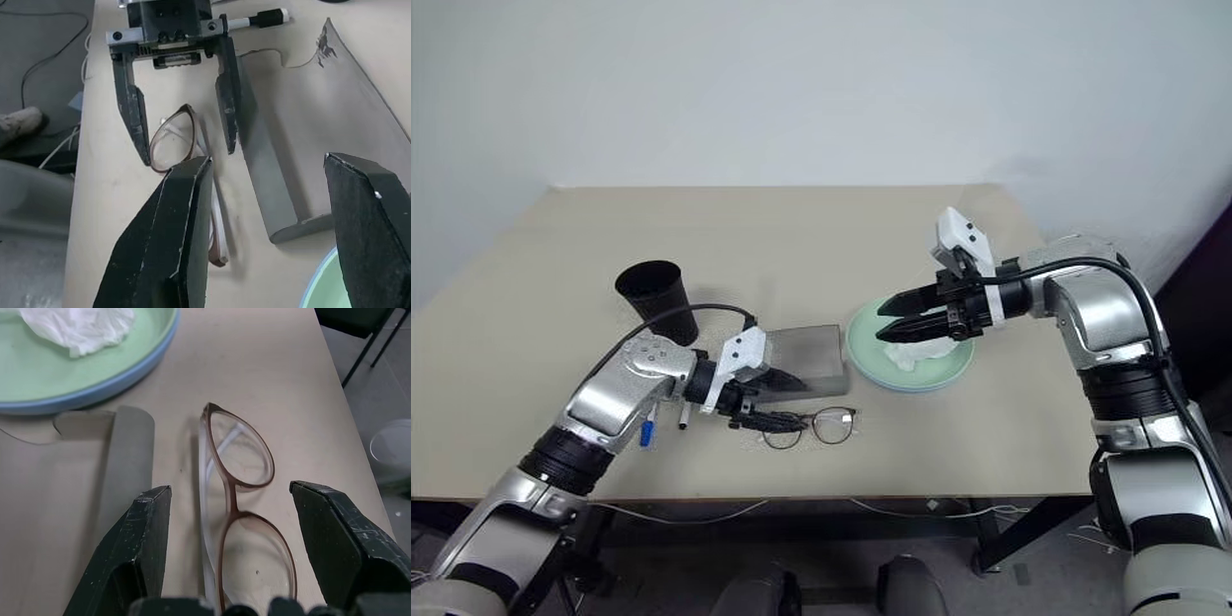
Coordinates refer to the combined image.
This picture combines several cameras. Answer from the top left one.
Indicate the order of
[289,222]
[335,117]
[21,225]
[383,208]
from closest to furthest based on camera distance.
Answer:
[383,208] → [289,222] → [335,117] → [21,225]

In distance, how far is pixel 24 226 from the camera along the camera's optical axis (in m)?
0.425

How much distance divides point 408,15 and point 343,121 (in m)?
0.142

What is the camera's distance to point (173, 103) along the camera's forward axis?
319mm

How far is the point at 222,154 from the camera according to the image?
28.7 centimetres

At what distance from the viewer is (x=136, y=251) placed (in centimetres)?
6.6

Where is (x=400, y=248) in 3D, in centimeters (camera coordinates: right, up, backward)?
(3.2, -1.5, -6.3)

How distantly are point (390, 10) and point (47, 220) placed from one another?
42.0 centimetres

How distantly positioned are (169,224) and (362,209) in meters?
0.038

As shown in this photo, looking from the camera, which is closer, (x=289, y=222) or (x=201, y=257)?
(x=201, y=257)

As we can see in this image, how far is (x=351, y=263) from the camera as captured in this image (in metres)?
0.083

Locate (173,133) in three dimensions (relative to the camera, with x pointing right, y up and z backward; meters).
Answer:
(-0.025, 0.016, -0.303)

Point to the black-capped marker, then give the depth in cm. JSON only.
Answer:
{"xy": [257, 20], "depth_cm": 34.3}

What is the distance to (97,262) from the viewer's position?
0.854ft

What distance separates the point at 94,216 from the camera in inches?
10.88

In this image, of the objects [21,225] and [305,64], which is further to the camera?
[21,225]

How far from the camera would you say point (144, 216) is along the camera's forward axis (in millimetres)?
72

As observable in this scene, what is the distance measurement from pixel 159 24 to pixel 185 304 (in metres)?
0.206
